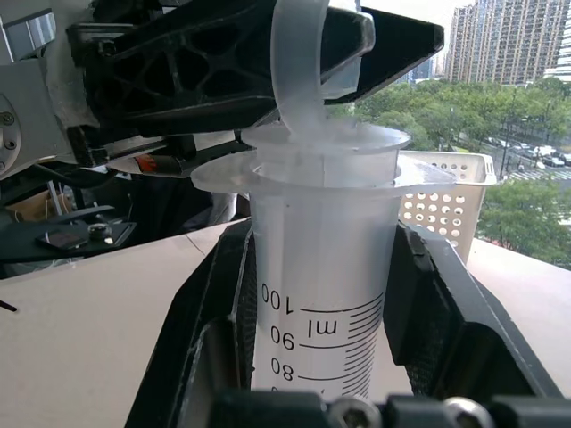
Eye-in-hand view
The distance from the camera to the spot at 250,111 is 0.08m.
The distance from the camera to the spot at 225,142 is 0.14m.
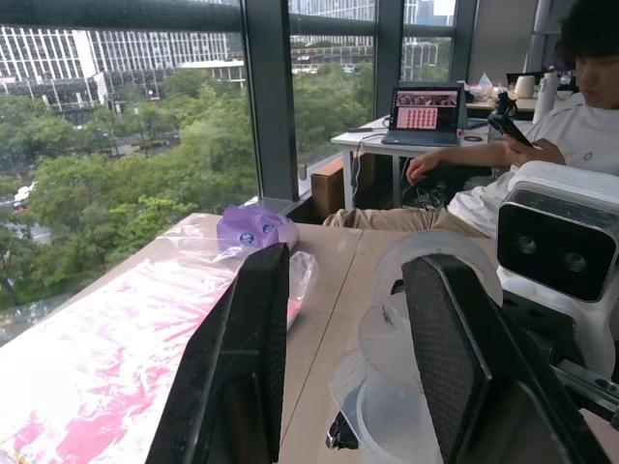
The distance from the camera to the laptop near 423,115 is 1.52m.
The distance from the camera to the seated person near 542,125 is 1.00m.
